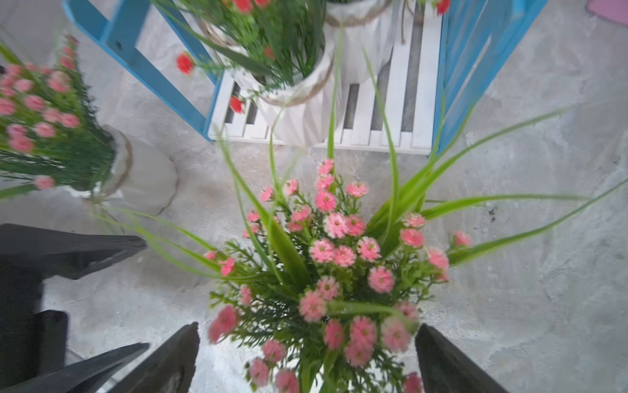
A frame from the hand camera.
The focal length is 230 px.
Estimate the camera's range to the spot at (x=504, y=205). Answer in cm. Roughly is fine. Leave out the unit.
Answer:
23
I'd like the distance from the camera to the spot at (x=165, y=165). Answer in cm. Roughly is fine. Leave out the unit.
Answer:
30
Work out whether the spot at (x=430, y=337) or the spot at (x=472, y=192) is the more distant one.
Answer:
spot at (x=472, y=192)
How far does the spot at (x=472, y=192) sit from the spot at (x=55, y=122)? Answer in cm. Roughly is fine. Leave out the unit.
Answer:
40
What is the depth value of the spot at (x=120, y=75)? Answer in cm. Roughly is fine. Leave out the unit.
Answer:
41
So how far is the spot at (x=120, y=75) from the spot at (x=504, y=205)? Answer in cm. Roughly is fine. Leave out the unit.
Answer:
61
